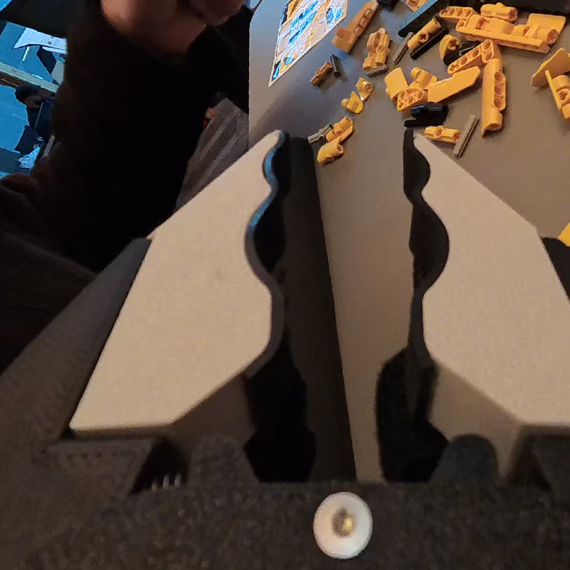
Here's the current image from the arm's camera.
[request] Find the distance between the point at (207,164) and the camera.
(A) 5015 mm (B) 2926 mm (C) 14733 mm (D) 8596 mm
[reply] B
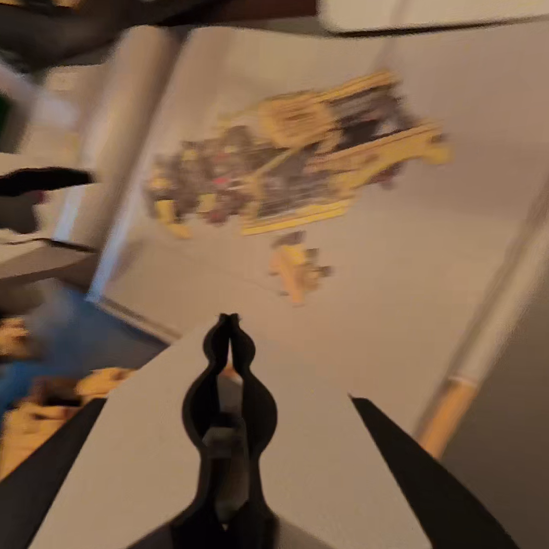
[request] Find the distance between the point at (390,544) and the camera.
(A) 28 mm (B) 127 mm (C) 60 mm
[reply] C
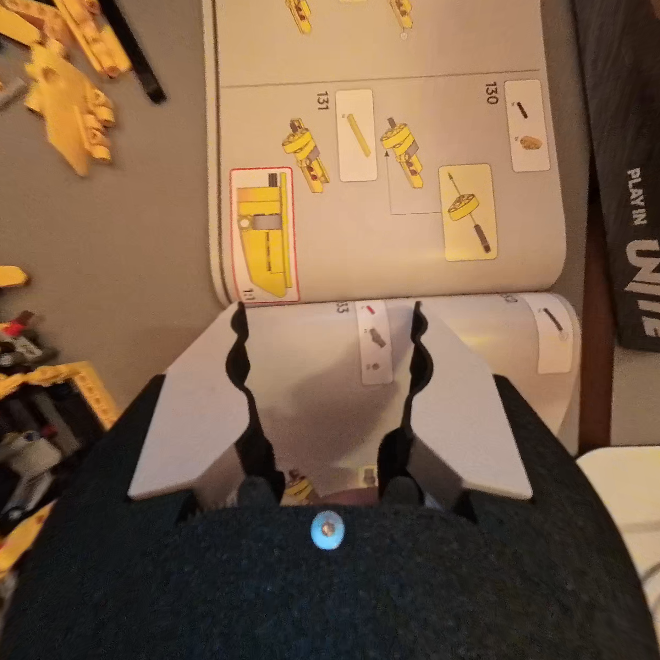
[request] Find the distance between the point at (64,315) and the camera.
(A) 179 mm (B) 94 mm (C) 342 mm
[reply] A
